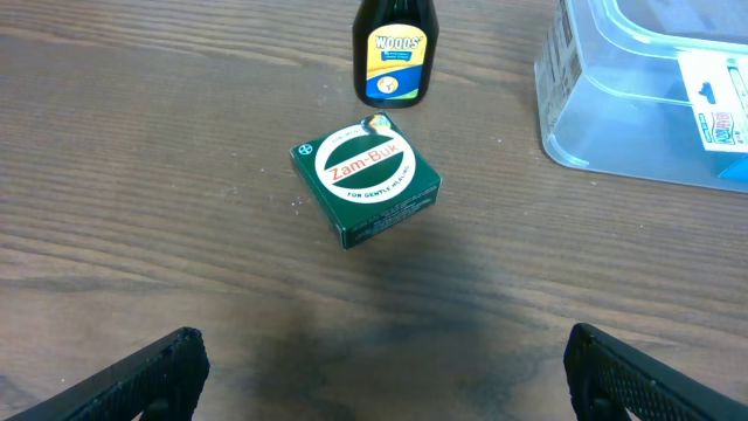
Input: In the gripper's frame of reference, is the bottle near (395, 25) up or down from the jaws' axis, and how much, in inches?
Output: 2.9in up.
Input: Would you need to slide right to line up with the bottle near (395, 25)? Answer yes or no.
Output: Yes.
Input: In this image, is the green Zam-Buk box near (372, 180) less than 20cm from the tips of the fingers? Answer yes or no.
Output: Yes.
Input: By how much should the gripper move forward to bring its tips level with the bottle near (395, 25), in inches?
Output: 6.8in forward.
